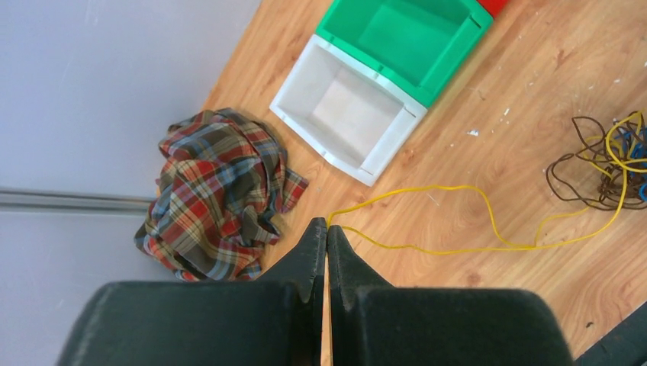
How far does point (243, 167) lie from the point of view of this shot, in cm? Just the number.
53.6
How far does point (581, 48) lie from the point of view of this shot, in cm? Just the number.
34.7
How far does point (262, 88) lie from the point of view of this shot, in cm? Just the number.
59.9
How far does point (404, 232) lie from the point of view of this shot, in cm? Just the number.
43.1
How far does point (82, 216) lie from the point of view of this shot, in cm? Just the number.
61.9
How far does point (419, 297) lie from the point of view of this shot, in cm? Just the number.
3.4
